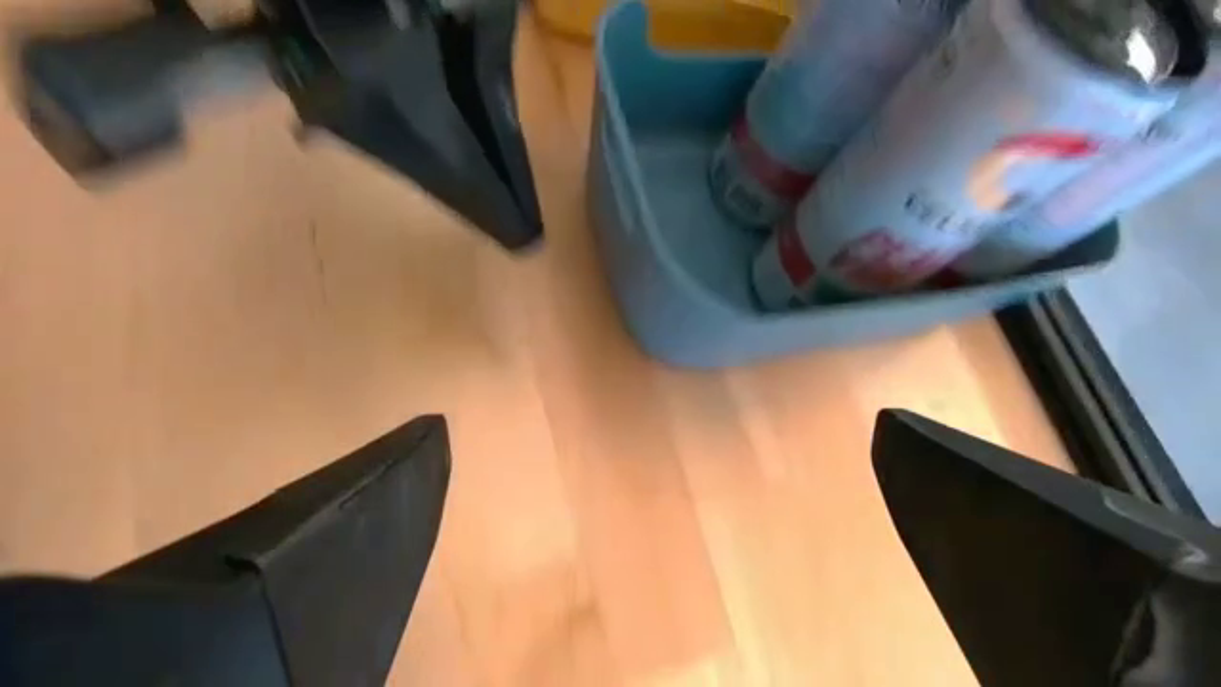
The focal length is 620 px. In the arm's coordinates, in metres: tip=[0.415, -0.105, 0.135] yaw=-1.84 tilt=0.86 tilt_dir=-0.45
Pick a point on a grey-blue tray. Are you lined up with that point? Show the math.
Grey-blue tray: pixel (689, 287)
Spot straight below the gripper: (560, 561)
Error right in the image ~ 0.029 m
Error up in the image ~ 0.075 m
Image right, in the arm's axes = (cos(yaw), sin(yaw)) = (cos(-1.84), sin(-1.84)) = (-0.266, -0.964)
Image up, in the arm's axes = (-sin(yaw), cos(yaw)) = (0.964, -0.266)
Move = error right * image right + error up * image up = 0.029 * (-0.266, -0.964) + 0.075 * (0.964, -0.266) = (0.065, -0.048) m
Goal = tip + move = (0.415, -0.105) + (0.065, -0.048) = (0.480, -0.153) m
Length of the move = sqrt(0.065**2 + (-0.048)**2) = 0.081 m
Lined up (within 0.02 m)? 0.081 >= 0.02, so no
